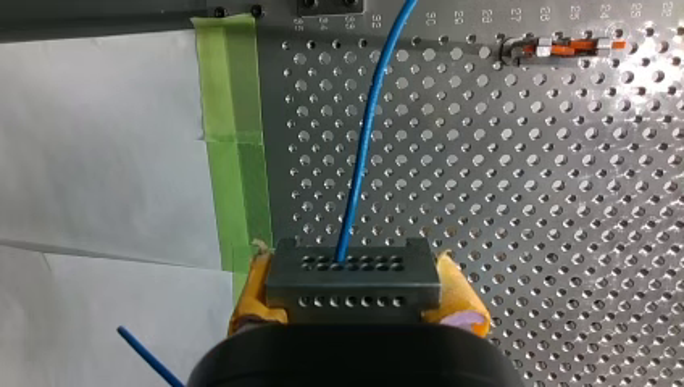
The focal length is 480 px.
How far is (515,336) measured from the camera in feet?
1.38

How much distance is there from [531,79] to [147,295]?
390mm

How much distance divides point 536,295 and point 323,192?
0.20m

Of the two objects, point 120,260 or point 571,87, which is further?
point 120,260

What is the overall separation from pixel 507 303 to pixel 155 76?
0.35 metres

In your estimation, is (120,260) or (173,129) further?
(120,260)

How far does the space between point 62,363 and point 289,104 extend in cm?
38.4

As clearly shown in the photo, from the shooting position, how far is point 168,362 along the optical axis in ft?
1.62

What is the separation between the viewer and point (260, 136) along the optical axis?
1.323 feet

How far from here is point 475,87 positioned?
0.37 m

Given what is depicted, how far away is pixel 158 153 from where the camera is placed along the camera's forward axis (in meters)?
0.42

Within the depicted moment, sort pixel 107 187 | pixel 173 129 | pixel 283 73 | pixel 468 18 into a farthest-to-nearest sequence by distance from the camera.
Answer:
pixel 107 187 > pixel 173 129 > pixel 283 73 > pixel 468 18

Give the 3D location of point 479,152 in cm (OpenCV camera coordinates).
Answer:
(10.6, -4.3, 37.9)

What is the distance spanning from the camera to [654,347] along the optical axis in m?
0.40

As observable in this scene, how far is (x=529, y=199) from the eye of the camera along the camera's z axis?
0.38m

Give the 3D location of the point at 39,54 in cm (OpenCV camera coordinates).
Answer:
(-26.0, -13.1, 41.5)

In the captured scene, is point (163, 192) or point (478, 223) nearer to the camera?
point (478, 223)

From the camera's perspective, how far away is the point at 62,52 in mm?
411

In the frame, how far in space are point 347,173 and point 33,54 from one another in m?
0.29

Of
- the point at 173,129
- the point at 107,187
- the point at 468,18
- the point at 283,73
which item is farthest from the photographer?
the point at 107,187

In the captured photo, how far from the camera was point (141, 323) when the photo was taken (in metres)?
0.48

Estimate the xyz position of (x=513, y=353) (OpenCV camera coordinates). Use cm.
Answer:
(14.8, 12.8, 42.4)

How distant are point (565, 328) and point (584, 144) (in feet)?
0.51
